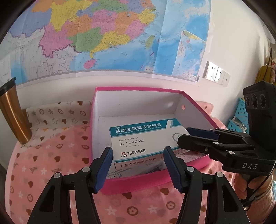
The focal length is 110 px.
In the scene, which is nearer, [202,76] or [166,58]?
[166,58]

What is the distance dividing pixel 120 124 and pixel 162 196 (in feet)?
0.748

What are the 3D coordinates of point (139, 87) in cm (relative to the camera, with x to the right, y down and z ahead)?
(0.4, -9.7, 29.8)

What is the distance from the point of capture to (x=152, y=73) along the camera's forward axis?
1.062ft

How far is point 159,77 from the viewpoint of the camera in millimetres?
338

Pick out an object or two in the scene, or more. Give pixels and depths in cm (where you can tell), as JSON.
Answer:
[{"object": "copper tumbler", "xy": [12, 112]}, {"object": "pink storage box", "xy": [138, 182], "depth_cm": 13.0}, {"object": "pink patterned cloth", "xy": [51, 163], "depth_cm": 17.8}, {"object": "blue basket", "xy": [239, 117]}]

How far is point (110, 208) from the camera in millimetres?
145

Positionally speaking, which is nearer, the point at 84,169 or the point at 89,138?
the point at 84,169

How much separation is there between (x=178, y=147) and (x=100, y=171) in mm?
101

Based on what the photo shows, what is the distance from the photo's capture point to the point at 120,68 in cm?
28.8

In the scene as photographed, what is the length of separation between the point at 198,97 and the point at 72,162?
554 millimetres

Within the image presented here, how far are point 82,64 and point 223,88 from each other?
692 mm

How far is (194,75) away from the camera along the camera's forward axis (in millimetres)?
364

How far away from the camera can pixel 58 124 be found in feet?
0.938

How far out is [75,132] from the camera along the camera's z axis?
0.888 feet

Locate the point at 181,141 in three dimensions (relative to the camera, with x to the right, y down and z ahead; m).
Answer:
(0.053, 0.025, 0.122)

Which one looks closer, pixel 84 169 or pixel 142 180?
pixel 84 169

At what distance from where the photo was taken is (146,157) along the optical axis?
4.68 inches
